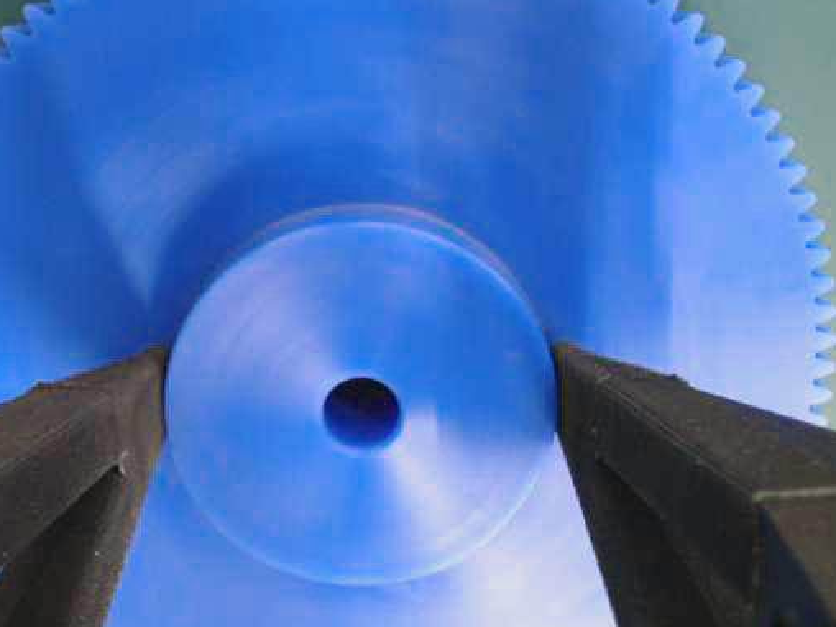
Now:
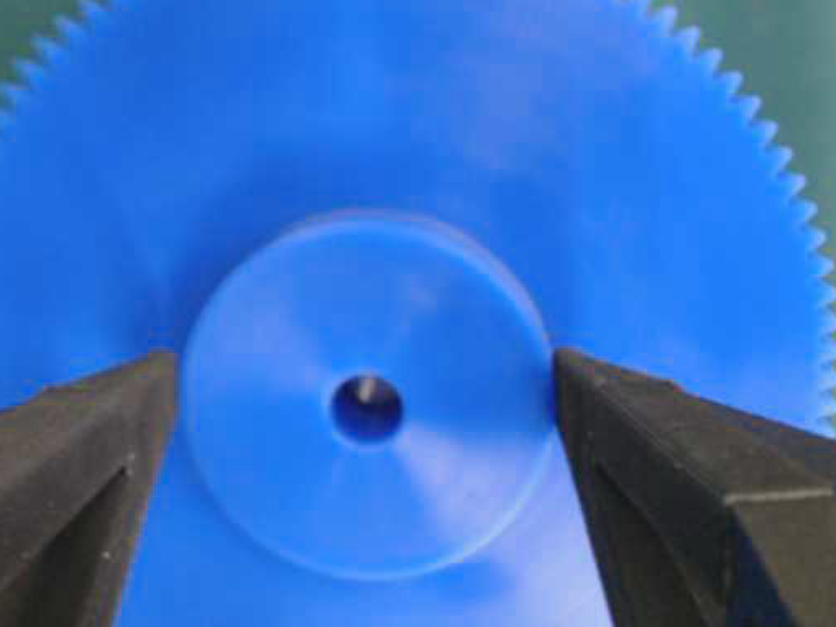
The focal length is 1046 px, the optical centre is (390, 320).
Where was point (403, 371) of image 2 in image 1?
moved
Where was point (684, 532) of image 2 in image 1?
on the gripper
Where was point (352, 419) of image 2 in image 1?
moved
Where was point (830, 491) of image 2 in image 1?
on the gripper
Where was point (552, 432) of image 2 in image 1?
moved
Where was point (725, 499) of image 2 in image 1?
on the gripper
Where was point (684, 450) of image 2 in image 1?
on the gripper
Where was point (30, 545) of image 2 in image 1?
on the gripper
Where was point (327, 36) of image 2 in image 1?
out of view
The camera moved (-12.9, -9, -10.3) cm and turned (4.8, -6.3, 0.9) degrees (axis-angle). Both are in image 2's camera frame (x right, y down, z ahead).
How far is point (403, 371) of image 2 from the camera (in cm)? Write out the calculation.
Same point in image 1: it moved, so can't triangulate
Depth: about 16.3 cm
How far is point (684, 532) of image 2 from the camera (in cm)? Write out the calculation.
Same point in image 1: it moves with the camera, so can't triangulate
Depth: about 10.7 cm
